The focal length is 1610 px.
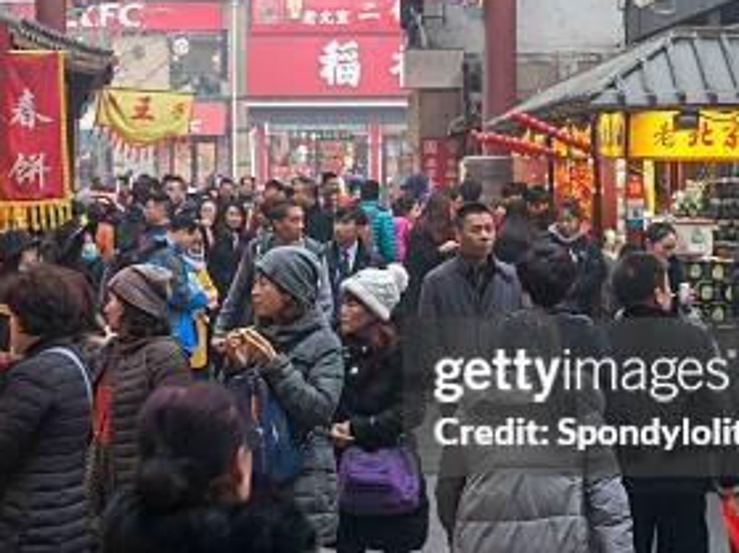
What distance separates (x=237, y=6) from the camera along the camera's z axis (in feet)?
157

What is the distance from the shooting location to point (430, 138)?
113 ft

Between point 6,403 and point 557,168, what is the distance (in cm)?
1548

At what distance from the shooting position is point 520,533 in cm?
488

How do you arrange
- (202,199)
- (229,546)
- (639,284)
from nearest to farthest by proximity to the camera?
(229,546), (639,284), (202,199)

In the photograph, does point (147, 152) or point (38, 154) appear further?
point (147, 152)

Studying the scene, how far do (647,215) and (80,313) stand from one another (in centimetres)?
960

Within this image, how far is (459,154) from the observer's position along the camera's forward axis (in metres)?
32.7

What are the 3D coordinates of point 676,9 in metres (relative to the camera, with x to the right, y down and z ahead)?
(3.85, -3.36, 20.49)

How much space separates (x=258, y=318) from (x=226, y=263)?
8.59 meters

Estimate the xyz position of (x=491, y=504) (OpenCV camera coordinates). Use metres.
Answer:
(0.36, 0.68, 4.92)

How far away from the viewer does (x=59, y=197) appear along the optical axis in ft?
46.2

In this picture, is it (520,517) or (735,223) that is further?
(735,223)

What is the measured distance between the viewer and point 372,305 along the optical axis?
630cm

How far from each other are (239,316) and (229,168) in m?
40.1

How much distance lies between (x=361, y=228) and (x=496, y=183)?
1182 centimetres

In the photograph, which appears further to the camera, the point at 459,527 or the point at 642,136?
the point at 642,136

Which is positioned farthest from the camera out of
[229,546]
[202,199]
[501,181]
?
[501,181]

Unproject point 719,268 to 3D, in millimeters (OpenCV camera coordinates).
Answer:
(2552, -62, 12024)

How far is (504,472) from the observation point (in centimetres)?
492

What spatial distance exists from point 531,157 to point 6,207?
10002 mm

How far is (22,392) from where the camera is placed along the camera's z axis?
5.08 meters

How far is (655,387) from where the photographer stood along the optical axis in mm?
6634
